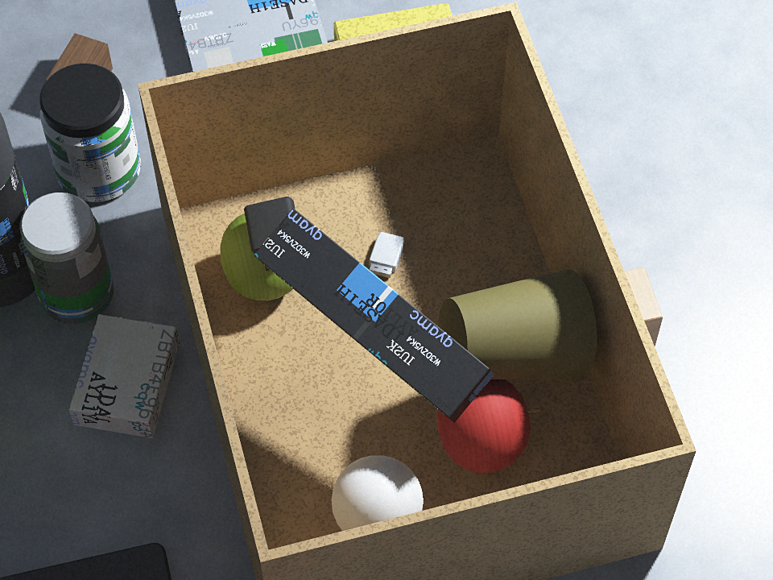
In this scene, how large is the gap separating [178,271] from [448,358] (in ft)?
0.94

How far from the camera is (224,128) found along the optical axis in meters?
1.43

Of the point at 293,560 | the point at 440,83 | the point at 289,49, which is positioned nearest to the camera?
the point at 293,560

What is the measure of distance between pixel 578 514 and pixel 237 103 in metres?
0.42

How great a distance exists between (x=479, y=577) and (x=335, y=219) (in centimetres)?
35.0

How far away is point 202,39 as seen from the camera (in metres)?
1.57

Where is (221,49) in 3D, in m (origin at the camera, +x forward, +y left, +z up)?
(1.566, 0.143, 0.208)

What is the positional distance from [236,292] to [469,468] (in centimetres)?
25.4

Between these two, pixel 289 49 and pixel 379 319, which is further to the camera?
pixel 289 49

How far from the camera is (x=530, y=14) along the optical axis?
161.8cm

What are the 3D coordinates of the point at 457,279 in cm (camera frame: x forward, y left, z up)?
(147.4, -5.8, 0.9)

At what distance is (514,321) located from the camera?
1317 mm

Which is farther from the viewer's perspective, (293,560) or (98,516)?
(98,516)

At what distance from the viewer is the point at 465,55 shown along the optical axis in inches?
56.55

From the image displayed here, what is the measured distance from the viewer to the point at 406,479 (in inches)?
51.19

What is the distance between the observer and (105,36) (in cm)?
160.4

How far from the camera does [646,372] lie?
1.26 metres
